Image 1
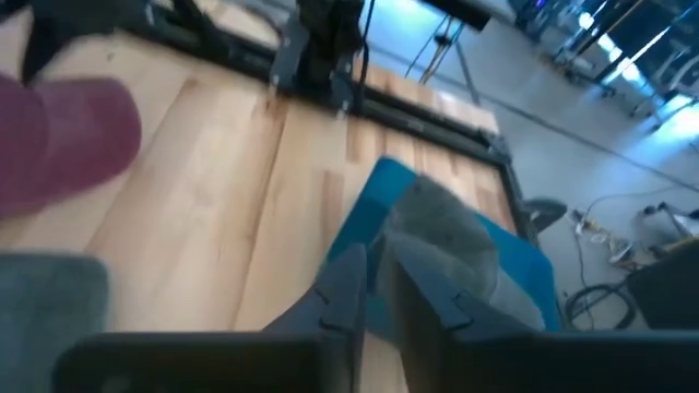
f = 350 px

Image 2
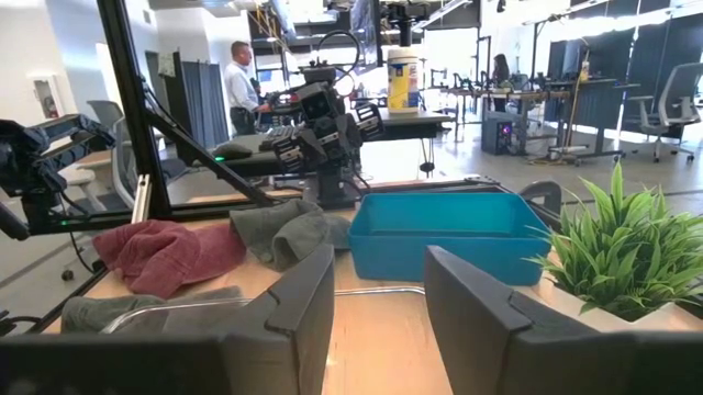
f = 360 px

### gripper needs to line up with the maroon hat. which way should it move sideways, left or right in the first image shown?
left

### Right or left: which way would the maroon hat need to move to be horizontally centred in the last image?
right

